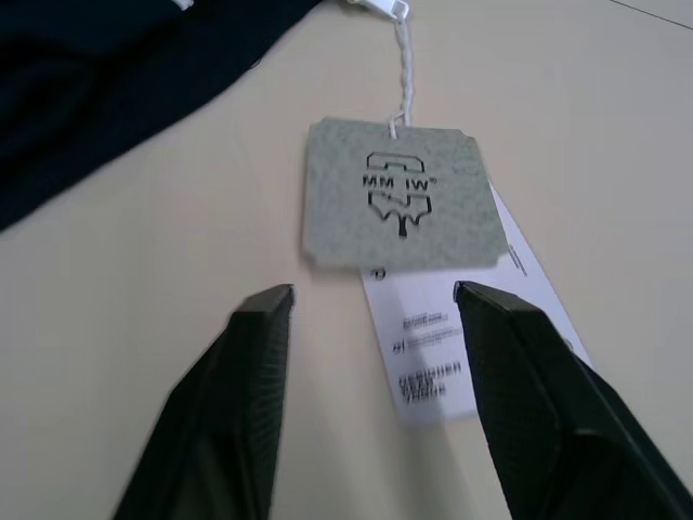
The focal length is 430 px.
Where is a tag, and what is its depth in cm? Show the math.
Position in the image: (403, 203)
Edges: (305, 191), (494, 202)
Size in the image = √((494 − 305)² + (202 − 191)²) = 189 px
Physical size ≈ 7.5 cm
Distance from the camera = focal length × physical size ÷ size in the image = 430 × 7.5 ÷ 189 = 17.1 cm
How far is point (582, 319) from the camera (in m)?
0.147
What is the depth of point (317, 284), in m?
0.151
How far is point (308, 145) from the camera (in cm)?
19.0
